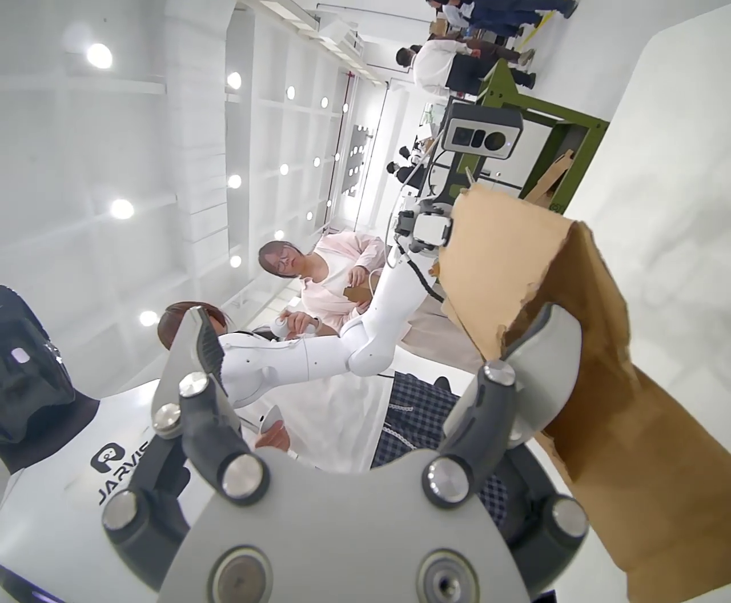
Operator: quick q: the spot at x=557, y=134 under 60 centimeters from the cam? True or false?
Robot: false
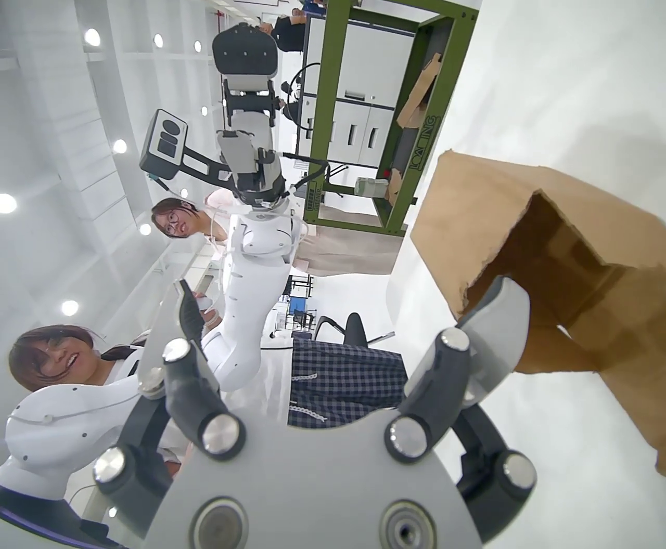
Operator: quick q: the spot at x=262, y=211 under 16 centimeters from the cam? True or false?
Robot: false
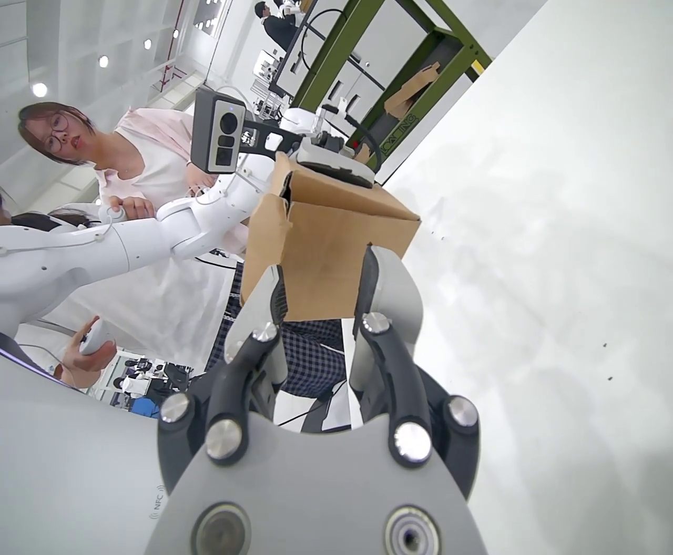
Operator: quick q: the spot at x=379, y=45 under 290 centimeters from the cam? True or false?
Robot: true
